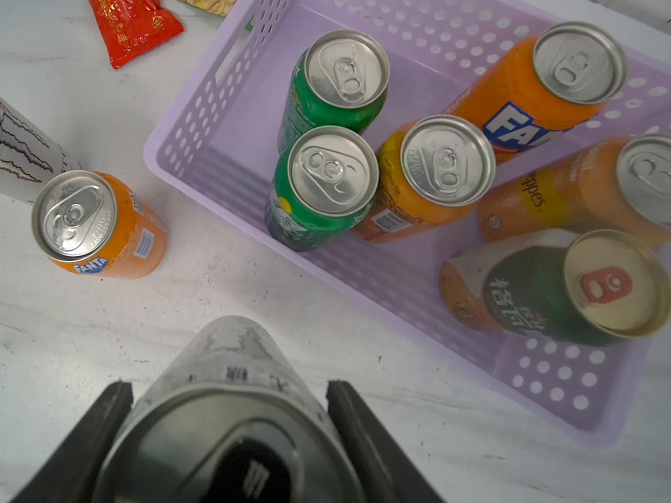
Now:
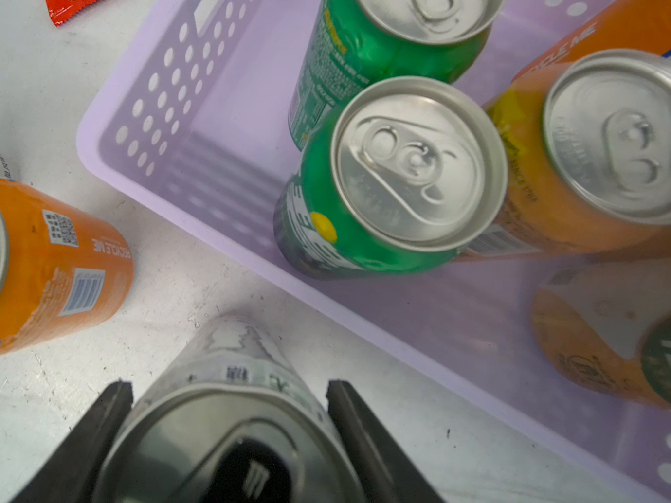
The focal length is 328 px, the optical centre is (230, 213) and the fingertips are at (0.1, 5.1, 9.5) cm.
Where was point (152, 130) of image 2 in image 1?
[185, 147]
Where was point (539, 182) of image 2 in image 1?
[400, 183]
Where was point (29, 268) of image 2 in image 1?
[125, 222]
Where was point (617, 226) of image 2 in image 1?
[437, 208]
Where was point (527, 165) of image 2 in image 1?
[394, 175]
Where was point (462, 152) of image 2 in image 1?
[358, 166]
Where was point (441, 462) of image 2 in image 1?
[374, 378]
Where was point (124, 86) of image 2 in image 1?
[172, 121]
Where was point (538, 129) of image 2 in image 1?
[399, 156]
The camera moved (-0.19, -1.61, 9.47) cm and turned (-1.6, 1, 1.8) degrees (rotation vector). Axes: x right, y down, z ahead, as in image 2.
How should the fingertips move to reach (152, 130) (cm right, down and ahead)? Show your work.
In image 1: (185, 147)
Lens distortion: small
With the camera's turn undone = (185, 147) rotated by (1.6, -1, -1.8) degrees = (177, 139)
Shift in x = 177 - 152 = 25 px
Pixels from centre = 177 - 230 = -53 px
Depth = (focal length × move right - pixels from centre × move ahead) / shift = (328 × (-0.19) - (-53) × 9.47) / 25 = (-62.32 - (-501.91)) / 25 = 439.59 / 25 = 17.6 cm
Right of the camera ≈ -4.2 cm
Down from the camera ≈ -4.2 cm
From the fingertips = (right, down, depth) - fingertips = (-4.2, -4.2, 17.6) - (0.1, 5.1, 9.5) = (-4.3, -9.3, 8.1) cm
Would closing now pinch that exact spot? no
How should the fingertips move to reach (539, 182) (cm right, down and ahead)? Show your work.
In image 1: (400, 183)
Lens distortion: small
With the camera's turn undone = (400, 183) rotated by (1.6, -1, -1.8) degrees = (392, 169)
Shift in x = 392 - 539 = -147 px
Pixels from centre = 392 - 230 = 162 px
Depth = (focal length × move right - pixels from centre × move ahead) / shift = (328 × (-0.19) - 162 × 9.47) / (-147) = (-62.32 - 1534.14) / (-147) = -1596.46 / (-147) = 10.9 cm
Right of the camera = (x - centre x) × depth / focal length = (539 - 230) × 10.9 / 328 = 10.3 cm
Down from the camera = (y - centre y) × depth / focal length = (182 - 213) × 10.9 / 328 = -1.0 cm
From the fingertips = (right, down, depth) - fingertips = (10.3, -1.0, 10.9) - (0.1, 5.1, 9.5) = (10.2, -6.1, 1.4) cm
Would closing now pinch that exact spot? no
